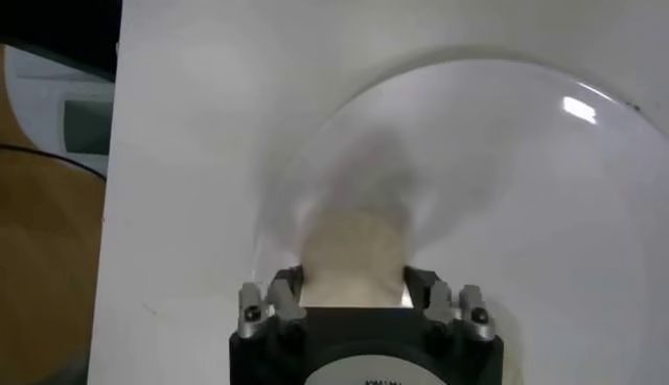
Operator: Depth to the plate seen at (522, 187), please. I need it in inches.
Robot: 9.9 inches
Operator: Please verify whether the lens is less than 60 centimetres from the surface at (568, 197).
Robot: yes
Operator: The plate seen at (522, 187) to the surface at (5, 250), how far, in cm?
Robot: 141.2 centimetres
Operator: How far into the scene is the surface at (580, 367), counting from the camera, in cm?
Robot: 24.6 centimetres
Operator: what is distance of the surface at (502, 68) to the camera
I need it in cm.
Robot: 23.5 centimetres
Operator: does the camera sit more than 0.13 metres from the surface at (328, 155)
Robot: yes
